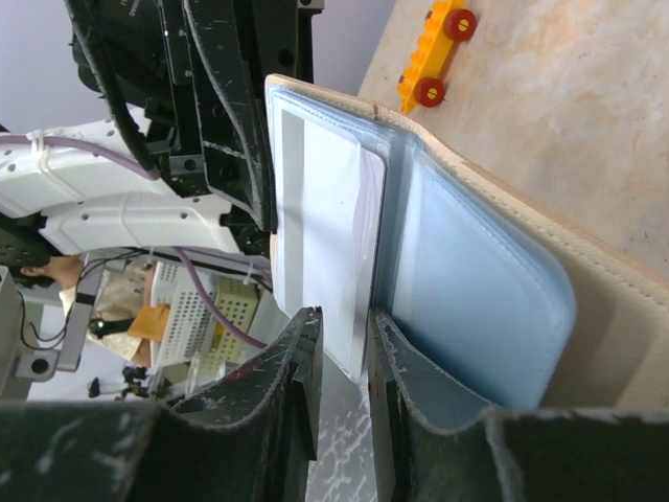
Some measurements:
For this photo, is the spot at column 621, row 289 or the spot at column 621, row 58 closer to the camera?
spot at column 621, row 289

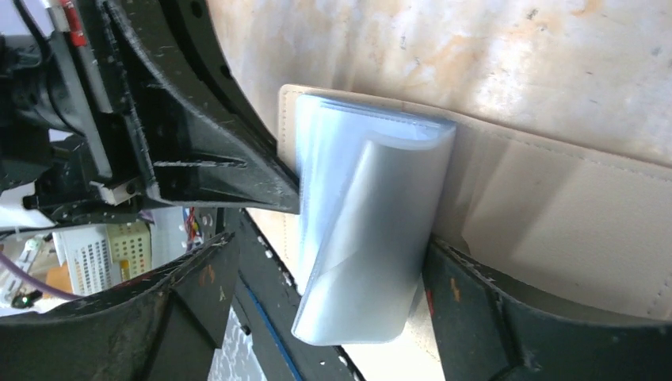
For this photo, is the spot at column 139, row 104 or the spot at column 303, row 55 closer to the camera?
spot at column 139, row 104

